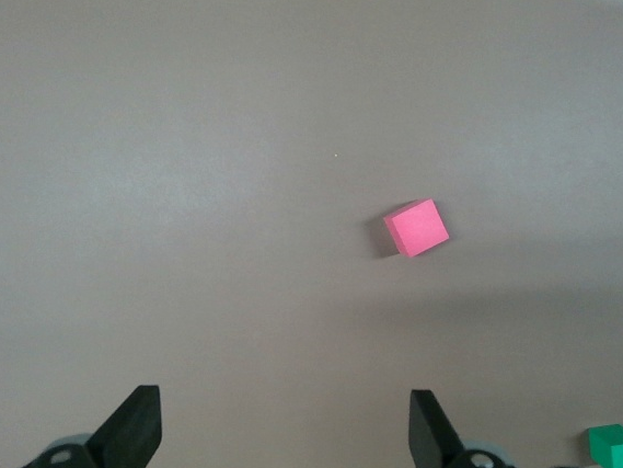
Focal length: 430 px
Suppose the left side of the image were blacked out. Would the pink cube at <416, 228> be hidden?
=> No
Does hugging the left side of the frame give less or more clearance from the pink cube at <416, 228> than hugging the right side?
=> More
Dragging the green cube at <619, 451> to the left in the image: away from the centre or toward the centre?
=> Toward the centre
